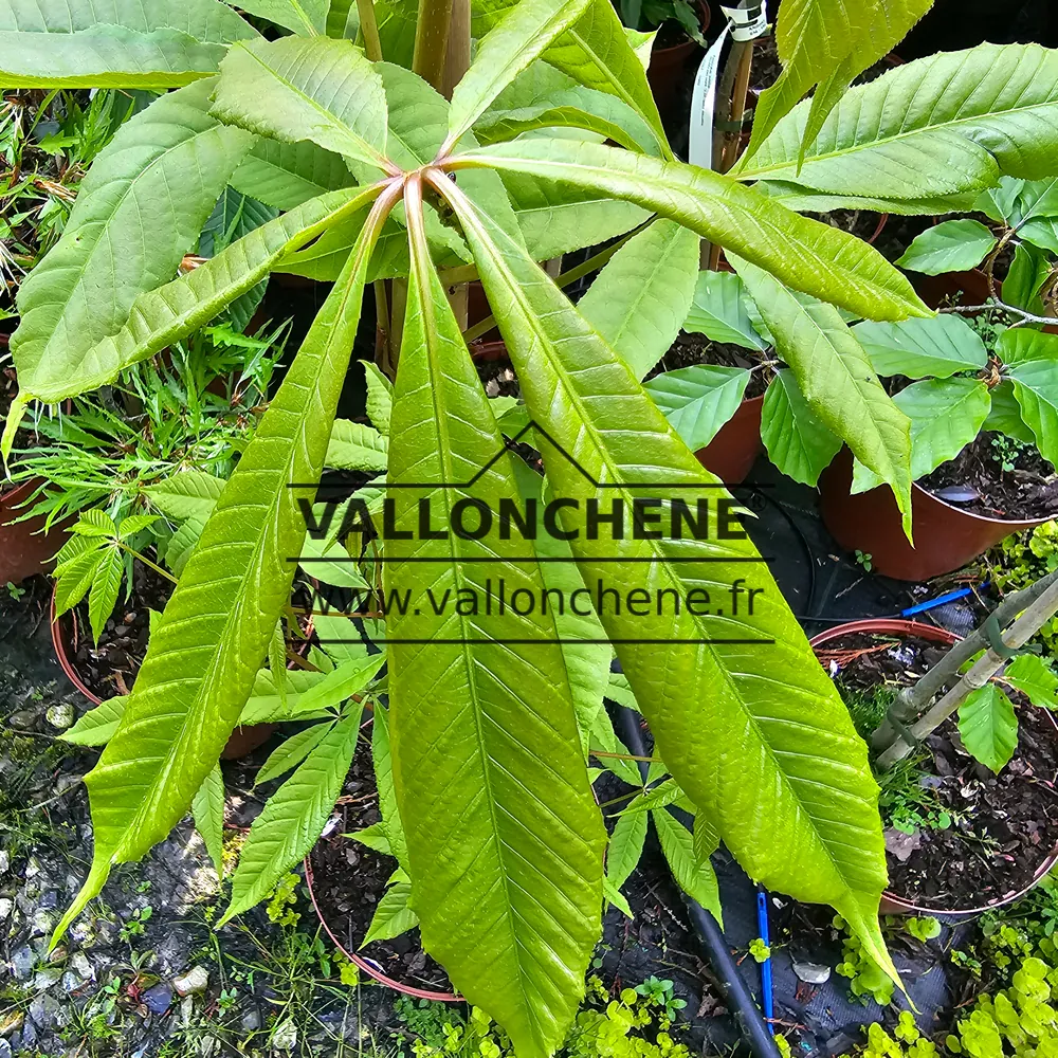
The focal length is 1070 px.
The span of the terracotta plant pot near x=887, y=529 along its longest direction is nineteen centimetres.
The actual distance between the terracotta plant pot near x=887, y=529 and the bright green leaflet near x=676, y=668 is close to fifty-eight centimetres.
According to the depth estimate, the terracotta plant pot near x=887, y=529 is ninety-two centimetres from the camera.
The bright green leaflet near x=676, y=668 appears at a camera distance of forty centimetres.
